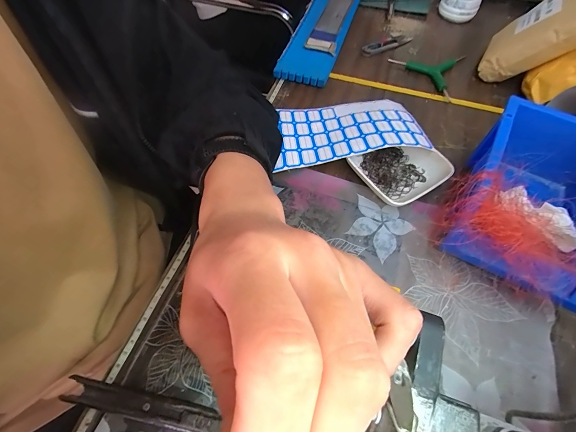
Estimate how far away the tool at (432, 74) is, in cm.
45.8
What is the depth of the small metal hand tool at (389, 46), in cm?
49.7
